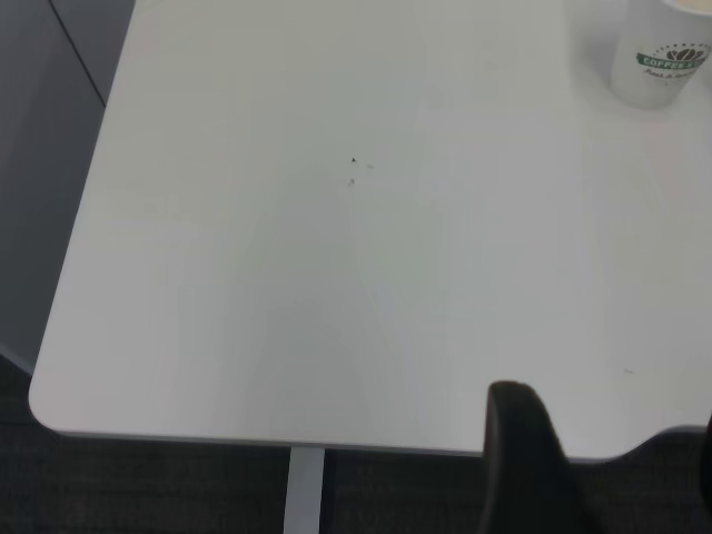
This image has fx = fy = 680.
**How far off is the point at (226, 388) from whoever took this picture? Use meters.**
The camera is 0.478 m from the point at (226, 388).

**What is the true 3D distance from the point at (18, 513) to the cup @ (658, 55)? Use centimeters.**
roughly 126.5 cm

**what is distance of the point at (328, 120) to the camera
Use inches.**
The camera is 22.8 in from the point at (328, 120).

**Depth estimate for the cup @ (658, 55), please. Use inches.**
Around 20.4 in.

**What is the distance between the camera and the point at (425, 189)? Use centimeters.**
54.7 cm, roughly.

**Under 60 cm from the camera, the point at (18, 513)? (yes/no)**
no

